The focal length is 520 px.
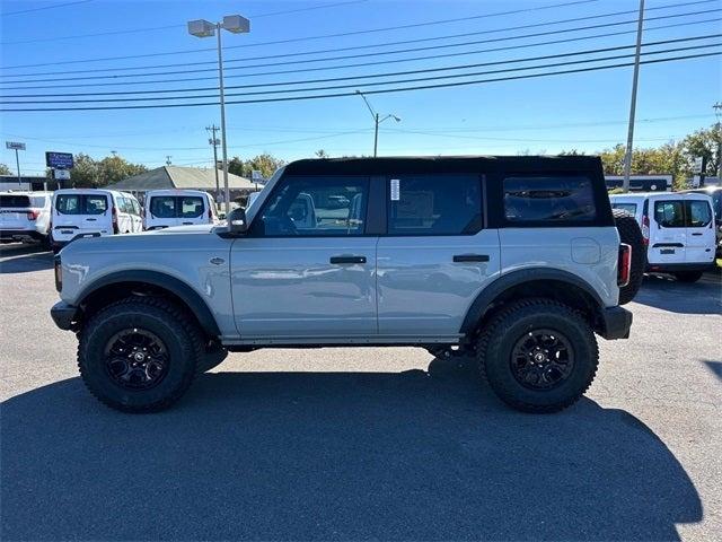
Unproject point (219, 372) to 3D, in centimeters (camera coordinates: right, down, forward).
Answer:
(-140, 100, 511)

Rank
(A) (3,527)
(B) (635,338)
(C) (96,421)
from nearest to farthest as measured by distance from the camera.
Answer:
(A) (3,527), (C) (96,421), (B) (635,338)

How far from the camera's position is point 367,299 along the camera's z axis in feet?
13.1

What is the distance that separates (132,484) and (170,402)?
1070 millimetres

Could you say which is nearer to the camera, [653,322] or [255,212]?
[255,212]

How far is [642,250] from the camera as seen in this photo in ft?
14.3

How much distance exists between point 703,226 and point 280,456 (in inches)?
406

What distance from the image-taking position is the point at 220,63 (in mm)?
21797

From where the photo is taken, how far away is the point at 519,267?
3.95 meters

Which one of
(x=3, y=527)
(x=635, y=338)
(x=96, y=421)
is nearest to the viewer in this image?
(x=3, y=527)

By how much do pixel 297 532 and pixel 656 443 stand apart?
2.52 meters

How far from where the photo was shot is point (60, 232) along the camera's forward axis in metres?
13.9

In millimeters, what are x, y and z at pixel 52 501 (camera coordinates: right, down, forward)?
(-1707, 1277, 2867)

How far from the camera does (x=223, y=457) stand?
335cm

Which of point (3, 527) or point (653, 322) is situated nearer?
point (3, 527)

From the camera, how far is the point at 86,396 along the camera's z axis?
4.38 m

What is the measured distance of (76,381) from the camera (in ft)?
15.6

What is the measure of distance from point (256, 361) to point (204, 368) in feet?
3.22

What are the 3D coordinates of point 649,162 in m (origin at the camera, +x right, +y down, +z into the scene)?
(37.83, -14.29, 68.00)

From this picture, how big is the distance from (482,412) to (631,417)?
112cm

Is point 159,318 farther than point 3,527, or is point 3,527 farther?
point 159,318

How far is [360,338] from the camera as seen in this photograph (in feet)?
13.6

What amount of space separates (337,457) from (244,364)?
7.47 feet
